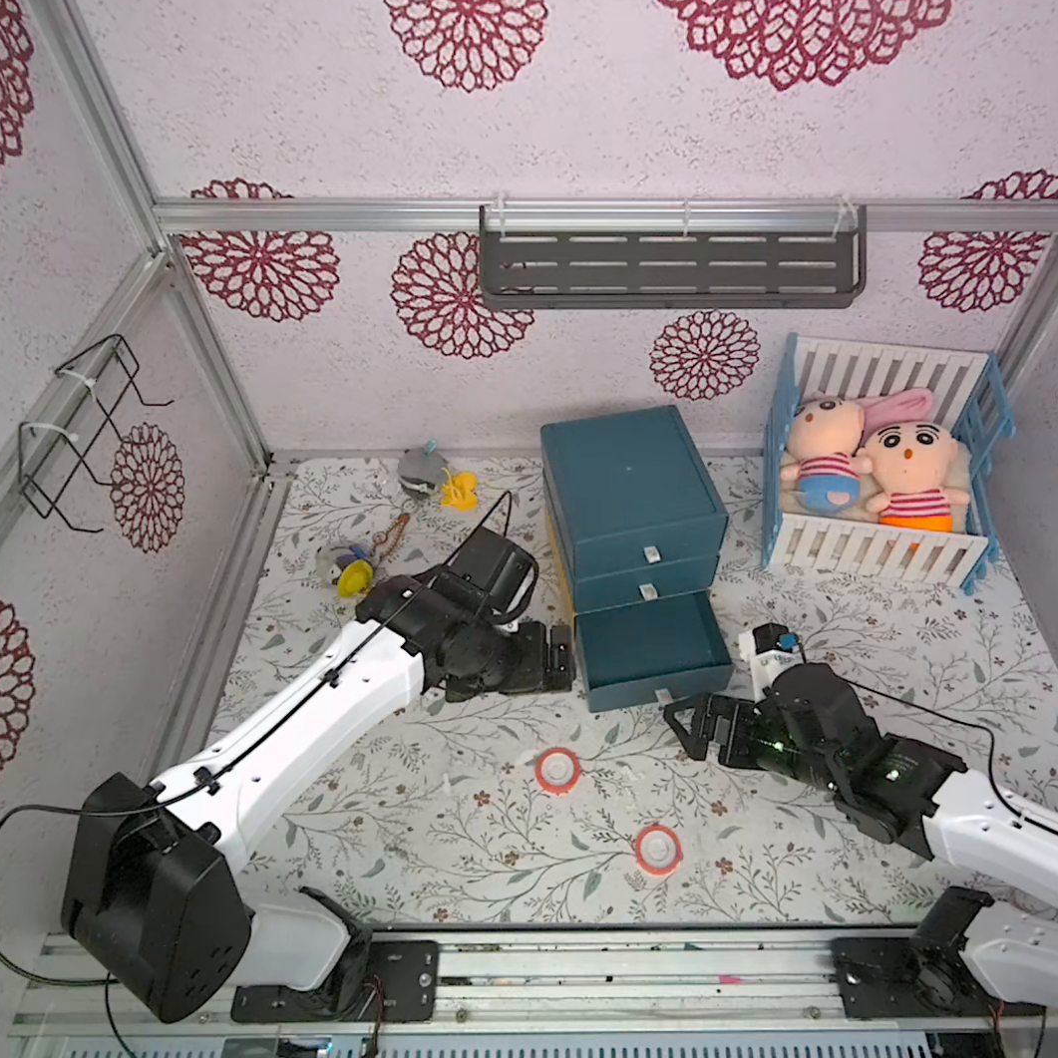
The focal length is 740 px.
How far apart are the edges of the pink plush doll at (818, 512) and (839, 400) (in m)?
0.166
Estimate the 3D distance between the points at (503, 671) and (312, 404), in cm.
70.6
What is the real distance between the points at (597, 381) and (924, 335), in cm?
50.1
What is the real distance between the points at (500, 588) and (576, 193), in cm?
57.1
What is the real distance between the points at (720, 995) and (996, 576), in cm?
70.7
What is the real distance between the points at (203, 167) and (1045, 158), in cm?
104.1
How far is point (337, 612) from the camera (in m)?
1.050
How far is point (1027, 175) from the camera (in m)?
0.940
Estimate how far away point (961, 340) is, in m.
1.131
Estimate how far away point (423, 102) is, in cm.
86.3
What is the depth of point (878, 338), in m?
1.128
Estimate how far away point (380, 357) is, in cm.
113.8
